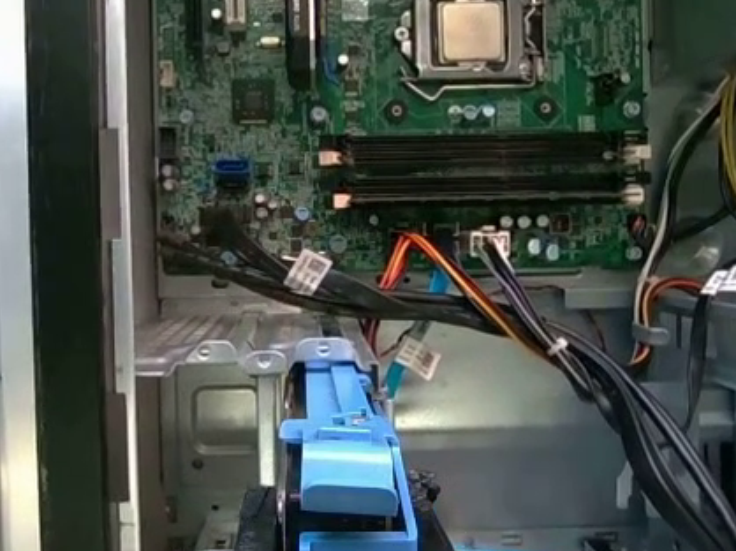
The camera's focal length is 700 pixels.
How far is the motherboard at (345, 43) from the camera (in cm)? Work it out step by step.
Real size ≈ 24.2 cm
Edges: (157, 43), (643, 43)
Size in the image = 643 − 157 = 486 px
Distance from the camera = focal length × real size ÷ size in the image = 700 × 24.2 ÷ 486 = 34.9 cm
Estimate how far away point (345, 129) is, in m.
0.346
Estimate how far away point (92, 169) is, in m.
0.193
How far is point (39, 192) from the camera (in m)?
0.193
